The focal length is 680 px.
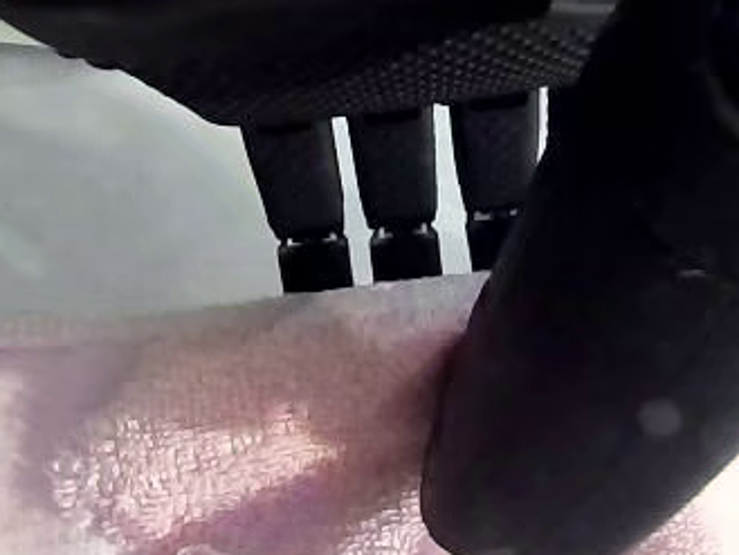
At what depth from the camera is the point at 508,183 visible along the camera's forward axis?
0.120m

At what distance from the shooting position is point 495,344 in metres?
0.066

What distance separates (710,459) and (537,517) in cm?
2.0

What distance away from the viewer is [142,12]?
5.7 cm

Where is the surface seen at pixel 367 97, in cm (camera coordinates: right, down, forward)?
(0.0, -1.9, 7.5)

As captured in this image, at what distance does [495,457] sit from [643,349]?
2.3cm

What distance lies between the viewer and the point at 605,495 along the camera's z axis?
6.5 cm

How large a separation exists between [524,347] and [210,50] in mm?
38

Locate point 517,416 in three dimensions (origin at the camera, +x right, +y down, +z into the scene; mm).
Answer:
(15, 14, 64)

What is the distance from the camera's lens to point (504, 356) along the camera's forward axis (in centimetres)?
6.4

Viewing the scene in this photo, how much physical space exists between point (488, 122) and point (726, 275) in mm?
76

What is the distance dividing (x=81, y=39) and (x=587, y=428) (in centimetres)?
5.5

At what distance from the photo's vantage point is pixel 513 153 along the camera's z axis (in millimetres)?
119

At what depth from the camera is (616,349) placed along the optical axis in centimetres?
5.4

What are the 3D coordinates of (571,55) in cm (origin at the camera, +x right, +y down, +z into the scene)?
(1.9, -2.1, 6.5)

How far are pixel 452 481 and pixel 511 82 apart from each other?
4.4 centimetres

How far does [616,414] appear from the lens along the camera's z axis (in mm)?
58

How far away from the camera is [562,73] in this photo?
6.9 centimetres
